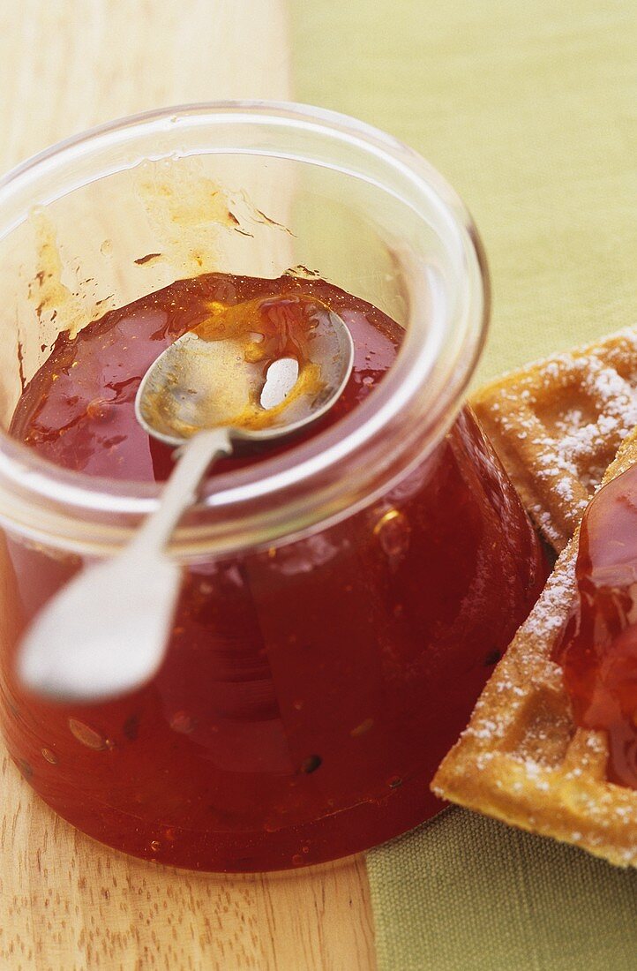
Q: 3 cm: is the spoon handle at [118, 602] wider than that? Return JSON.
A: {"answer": false}
